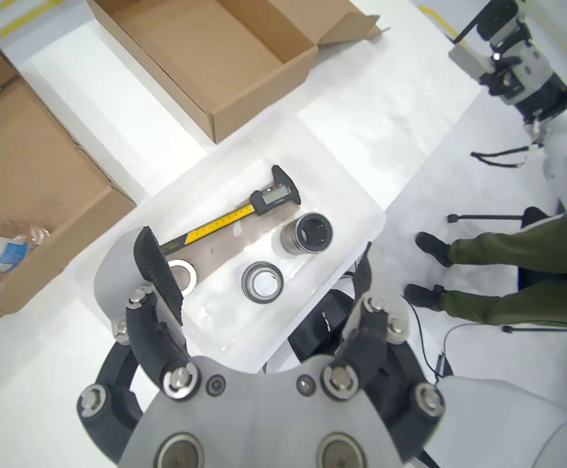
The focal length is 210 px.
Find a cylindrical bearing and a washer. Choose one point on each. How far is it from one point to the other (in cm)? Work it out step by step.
Cylindrical bearing: at (310, 233), depth ≈ 29.1 cm
Washer: at (182, 263), depth ≈ 27.7 cm
Difference across the image ≈ 17.5 cm
Depth difference = 29.1 − 27.7 = 1.4 cm
Total distance = √(difference across the image² + depth difference²) = √(17.5² + 1.4²) = 17.6 cm
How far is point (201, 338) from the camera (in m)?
0.29
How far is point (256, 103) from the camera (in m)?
0.32
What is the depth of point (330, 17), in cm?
36.8
